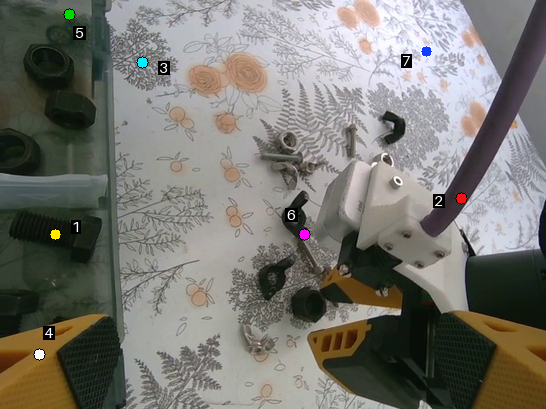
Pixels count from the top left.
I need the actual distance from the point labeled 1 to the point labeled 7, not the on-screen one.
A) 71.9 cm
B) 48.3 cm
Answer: B) 48.3 cm
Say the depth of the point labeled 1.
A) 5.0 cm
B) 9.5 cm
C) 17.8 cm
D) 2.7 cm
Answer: C) 17.8 cm
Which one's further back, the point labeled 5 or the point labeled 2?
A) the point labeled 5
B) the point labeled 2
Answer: A) the point labeled 5
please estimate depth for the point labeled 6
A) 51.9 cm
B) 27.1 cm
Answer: B) 27.1 cm
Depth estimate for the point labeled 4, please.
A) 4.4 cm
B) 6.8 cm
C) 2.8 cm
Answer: B) 6.8 cm
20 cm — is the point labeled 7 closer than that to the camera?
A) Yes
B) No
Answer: B) No
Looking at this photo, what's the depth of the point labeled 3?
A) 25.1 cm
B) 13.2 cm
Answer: A) 25.1 cm
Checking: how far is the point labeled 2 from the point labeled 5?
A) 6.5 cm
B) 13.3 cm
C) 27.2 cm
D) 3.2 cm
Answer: C) 27.2 cm
